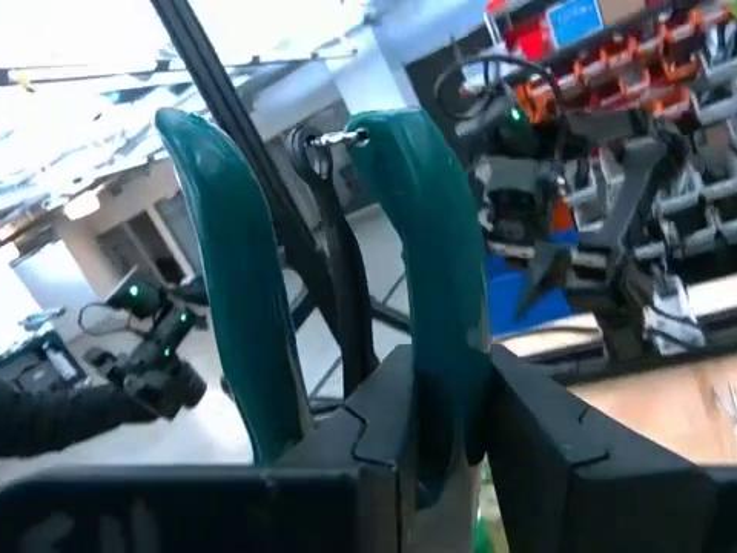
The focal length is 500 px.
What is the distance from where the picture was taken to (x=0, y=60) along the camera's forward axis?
3.378 m

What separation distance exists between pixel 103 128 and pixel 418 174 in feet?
15.652

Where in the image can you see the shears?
(349, 277)

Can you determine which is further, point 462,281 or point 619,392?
point 619,392

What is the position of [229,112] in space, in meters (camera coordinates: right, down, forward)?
(-0.176, -0.209, 0.648)

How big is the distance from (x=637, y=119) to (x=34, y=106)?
433.9 cm

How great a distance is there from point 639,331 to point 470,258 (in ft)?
1.958

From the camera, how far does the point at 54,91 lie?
385.0 centimetres

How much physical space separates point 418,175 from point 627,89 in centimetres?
234.8

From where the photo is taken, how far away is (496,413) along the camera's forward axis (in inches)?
3.26

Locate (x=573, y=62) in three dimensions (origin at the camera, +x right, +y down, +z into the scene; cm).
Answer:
(88.8, -92.6, 209.6)

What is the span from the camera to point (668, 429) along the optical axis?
0.505 metres

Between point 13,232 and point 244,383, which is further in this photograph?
point 13,232

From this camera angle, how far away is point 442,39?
394.7 cm

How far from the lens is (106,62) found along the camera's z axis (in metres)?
3.909

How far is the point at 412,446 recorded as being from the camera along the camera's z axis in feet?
0.254

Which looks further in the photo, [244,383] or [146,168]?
[146,168]

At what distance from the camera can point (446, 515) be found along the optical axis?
9.0cm
